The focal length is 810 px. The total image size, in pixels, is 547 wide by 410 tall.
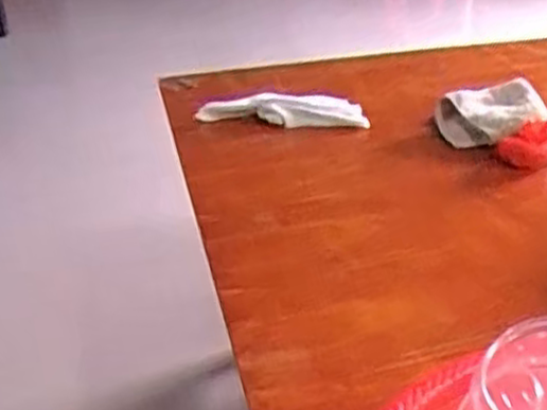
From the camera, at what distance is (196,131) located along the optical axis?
117.6cm

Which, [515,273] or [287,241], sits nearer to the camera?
[515,273]

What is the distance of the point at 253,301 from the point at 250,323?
0.03 meters

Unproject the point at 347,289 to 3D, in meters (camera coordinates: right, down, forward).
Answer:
(0.071, 0.082, 0.775)

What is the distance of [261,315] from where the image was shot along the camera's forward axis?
750 millimetres

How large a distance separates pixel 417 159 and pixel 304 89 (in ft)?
0.90

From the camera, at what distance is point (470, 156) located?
106.2 centimetres

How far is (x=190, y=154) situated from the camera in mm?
1114

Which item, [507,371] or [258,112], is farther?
[258,112]

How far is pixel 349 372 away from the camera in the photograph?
67.6 centimetres

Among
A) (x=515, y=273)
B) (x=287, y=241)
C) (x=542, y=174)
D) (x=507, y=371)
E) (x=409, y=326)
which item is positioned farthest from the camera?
(x=542, y=174)

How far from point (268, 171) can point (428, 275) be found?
11.79 inches

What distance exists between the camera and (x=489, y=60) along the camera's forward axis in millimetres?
1430

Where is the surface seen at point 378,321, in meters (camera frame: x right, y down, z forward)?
(0.096, 0.106, 0.731)

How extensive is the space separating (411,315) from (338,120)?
48.5 centimetres

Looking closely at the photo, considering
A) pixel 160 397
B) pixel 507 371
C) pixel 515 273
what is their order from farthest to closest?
pixel 160 397 > pixel 515 273 > pixel 507 371

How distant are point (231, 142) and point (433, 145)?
28.1cm

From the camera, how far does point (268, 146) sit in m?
1.11

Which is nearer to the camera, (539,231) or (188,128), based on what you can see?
(539,231)

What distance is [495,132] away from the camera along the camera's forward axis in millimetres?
1073

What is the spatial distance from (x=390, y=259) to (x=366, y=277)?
50 mm

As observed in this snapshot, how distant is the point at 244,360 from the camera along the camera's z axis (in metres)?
0.70

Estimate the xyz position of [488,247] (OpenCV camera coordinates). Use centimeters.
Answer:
(23.1, 4.6, 86.0)
